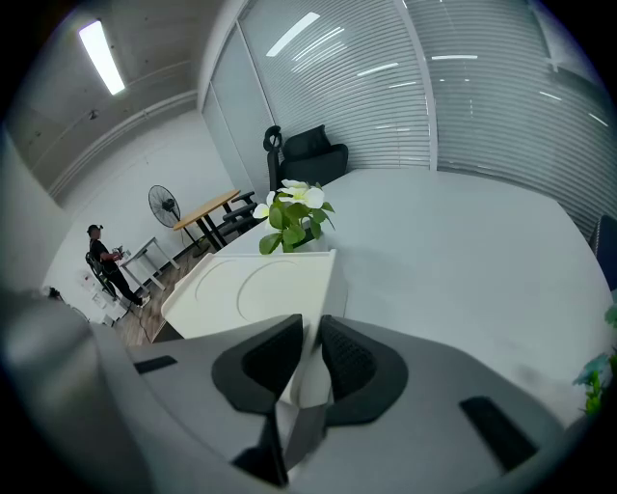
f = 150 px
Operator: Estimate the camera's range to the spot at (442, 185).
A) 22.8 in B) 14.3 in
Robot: B
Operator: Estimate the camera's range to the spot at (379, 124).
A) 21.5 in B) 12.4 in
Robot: A
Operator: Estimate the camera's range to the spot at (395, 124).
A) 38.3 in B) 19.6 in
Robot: B
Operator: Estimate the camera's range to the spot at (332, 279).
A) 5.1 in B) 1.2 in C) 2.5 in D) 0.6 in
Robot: A
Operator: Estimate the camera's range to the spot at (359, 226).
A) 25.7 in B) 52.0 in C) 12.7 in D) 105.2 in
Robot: C
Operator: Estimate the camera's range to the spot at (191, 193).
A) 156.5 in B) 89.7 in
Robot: B
